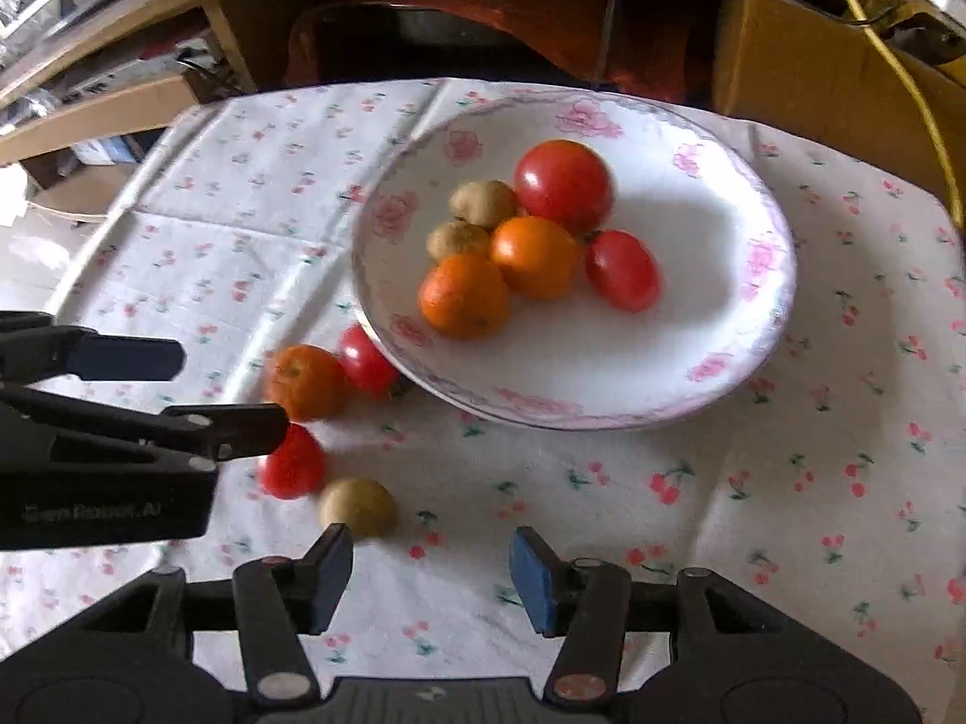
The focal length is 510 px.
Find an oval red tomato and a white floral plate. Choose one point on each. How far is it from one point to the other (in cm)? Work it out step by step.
Oval red tomato: pixel (289, 471), depth ~ 18.5 cm
White floral plate: pixel (574, 362), depth ~ 18.2 cm
Difference across the image ~ 11.4 cm
Depth difference = 18.5 - 18.2 = 0.3 cm
Total distance = sqrt(difference across the image**2 + depth difference**2) = sqrt(11.4**2 + 0.3**2) = 11.4 cm
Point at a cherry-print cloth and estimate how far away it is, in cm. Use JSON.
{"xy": [817, 487], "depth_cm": 14.8}
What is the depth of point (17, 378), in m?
0.126
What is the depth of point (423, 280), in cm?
20.5
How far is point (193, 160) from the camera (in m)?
0.315
